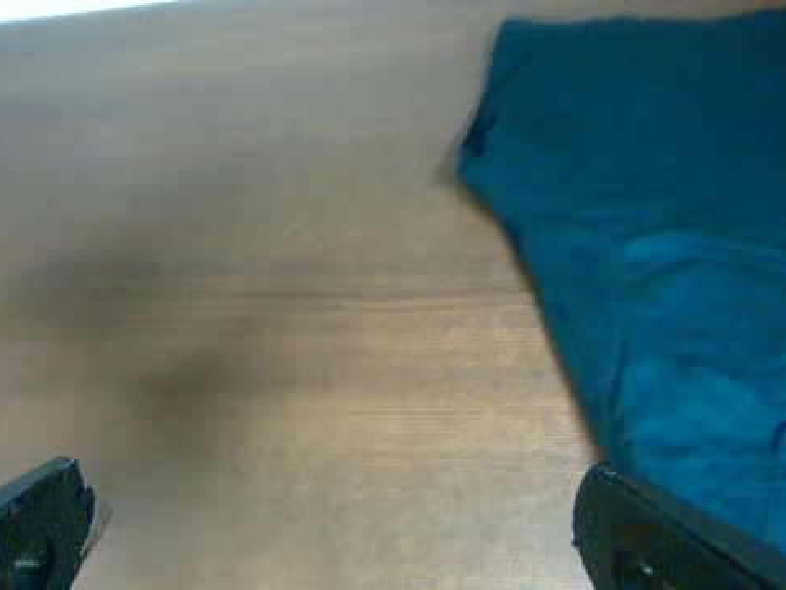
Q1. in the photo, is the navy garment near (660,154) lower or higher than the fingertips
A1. higher

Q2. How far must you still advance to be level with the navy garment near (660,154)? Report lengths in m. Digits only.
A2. 0.331

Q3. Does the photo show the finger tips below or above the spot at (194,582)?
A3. above

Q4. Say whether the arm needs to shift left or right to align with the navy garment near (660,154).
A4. right

